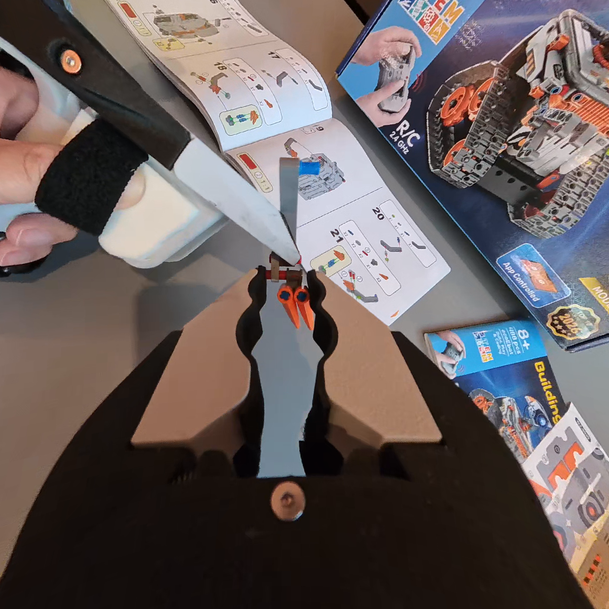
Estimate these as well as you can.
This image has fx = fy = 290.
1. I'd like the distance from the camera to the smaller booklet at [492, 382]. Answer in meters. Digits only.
0.245
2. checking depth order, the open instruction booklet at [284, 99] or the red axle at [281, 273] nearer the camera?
red axle
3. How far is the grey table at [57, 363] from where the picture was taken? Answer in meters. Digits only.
0.151
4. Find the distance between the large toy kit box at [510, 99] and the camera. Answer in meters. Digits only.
0.215
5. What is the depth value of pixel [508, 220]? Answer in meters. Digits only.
0.242
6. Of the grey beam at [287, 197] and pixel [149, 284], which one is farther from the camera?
pixel [149, 284]
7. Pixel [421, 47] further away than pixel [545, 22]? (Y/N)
Y
